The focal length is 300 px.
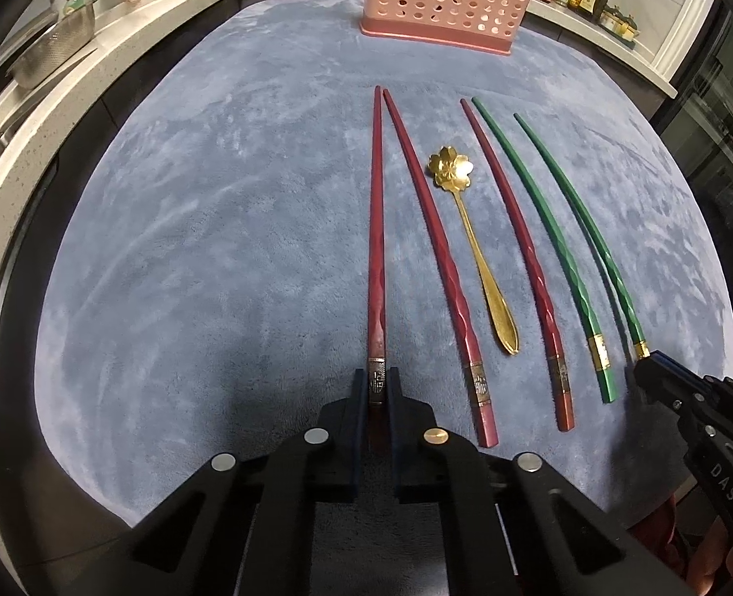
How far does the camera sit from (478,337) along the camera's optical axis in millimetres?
134

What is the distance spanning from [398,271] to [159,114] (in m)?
0.256

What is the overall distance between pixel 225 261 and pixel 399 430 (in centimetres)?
11.5

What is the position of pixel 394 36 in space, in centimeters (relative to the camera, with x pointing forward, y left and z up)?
(24.1, -2.8, 28.7)

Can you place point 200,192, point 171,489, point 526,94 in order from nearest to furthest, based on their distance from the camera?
point 171,489 → point 200,192 → point 526,94

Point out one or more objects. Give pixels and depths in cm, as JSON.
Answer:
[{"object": "table", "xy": [202, 274], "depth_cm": 13.9}, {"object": "gold spoon", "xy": [474, 244], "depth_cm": 15.1}, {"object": "red chopstick", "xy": [376, 234], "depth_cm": 15.0}]

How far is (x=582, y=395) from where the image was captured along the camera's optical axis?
124 mm

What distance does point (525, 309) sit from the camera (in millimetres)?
140

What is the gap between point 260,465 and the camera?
0.070 m

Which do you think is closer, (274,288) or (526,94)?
(274,288)

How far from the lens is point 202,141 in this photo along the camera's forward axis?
0.565 ft

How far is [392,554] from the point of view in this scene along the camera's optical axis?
0.098m

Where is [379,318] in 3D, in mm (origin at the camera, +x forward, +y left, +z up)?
(135, -6, -9)

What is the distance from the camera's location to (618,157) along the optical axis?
203 millimetres

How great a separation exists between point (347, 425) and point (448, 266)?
9.1 cm

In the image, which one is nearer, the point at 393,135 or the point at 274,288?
the point at 274,288

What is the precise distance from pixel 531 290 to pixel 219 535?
16.5 cm

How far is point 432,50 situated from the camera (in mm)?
237
